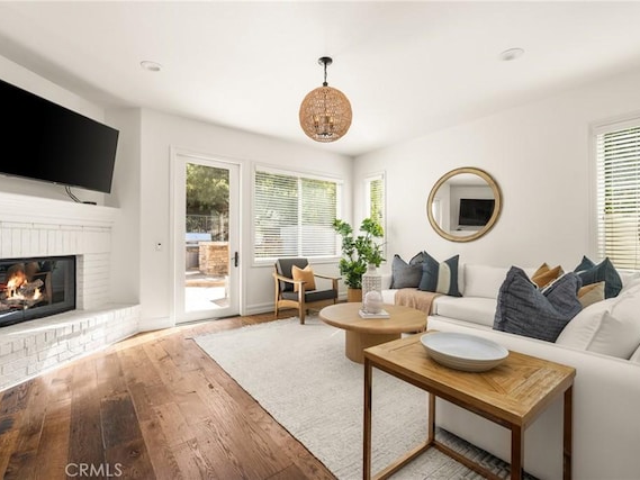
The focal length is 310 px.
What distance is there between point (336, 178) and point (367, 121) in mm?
1626

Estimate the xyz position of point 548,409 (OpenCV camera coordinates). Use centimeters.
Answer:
(99, 74, 139)

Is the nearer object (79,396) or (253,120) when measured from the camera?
(79,396)

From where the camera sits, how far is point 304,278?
4278 millimetres

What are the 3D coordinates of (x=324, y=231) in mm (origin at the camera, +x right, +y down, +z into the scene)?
(78, -164, 5706)

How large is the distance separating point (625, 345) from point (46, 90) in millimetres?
4727

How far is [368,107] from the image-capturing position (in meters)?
3.74

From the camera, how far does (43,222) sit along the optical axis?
2949 millimetres

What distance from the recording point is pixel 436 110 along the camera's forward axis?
388cm

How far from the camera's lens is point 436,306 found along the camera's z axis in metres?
3.58

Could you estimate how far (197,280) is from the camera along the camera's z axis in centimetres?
429

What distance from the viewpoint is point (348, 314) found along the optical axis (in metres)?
2.84

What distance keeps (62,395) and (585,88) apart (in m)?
5.43

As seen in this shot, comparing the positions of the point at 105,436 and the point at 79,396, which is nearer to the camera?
the point at 105,436

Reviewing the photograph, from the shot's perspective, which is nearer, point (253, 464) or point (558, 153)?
point (253, 464)

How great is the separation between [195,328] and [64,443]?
2.20m

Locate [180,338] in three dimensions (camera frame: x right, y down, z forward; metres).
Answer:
(-1.58, 1.12, 3.53)

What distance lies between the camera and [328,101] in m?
2.48

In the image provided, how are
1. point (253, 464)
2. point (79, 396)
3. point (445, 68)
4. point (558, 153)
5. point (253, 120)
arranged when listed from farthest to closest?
point (253, 120) > point (558, 153) > point (445, 68) > point (79, 396) > point (253, 464)

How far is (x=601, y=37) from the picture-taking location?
2.47 m

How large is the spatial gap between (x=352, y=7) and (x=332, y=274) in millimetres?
4214

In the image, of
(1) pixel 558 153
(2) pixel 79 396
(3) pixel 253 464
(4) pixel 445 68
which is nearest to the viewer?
(3) pixel 253 464

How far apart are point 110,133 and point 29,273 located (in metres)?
1.65
